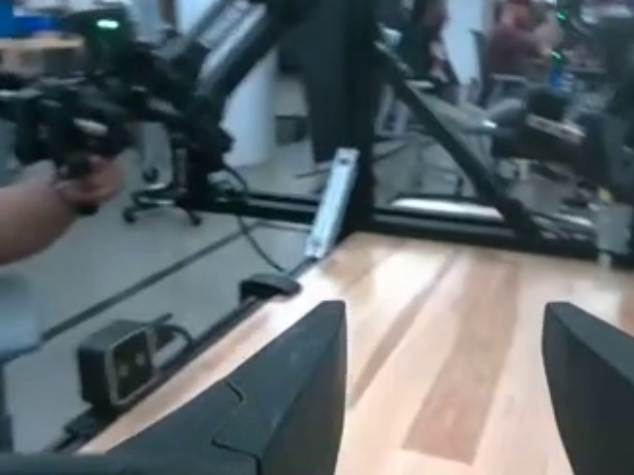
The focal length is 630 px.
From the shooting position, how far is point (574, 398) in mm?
89

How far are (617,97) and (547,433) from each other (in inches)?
13.10

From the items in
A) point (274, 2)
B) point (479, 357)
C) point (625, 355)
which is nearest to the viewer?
point (625, 355)

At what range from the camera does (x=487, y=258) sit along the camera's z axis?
72.2 cm

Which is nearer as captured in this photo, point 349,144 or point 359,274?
point 359,274

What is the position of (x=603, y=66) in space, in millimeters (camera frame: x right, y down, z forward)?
(272, -162, 563)

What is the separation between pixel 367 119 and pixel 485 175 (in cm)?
16.4

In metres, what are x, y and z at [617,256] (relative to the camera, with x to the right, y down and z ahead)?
(0.349, 0.023, 0.695)

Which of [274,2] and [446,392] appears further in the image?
[274,2]

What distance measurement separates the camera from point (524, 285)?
0.645 meters

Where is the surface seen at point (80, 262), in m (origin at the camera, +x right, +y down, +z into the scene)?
(-1.073, 0.113, 3.027)

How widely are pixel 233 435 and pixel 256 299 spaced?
1.862 ft

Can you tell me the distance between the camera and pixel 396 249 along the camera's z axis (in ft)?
2.503

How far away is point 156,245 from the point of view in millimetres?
3256

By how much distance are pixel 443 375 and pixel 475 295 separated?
163 millimetres

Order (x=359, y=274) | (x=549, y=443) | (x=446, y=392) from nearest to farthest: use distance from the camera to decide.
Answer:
(x=549, y=443) → (x=446, y=392) → (x=359, y=274)

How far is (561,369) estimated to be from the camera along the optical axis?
9.3 centimetres

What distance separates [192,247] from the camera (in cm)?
323.4

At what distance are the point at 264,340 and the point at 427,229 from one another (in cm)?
32.2

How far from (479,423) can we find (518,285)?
0.254m

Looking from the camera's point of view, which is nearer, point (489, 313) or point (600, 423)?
point (600, 423)

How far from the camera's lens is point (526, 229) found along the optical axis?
0.737 meters

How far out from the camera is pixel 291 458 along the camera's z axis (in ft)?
0.229
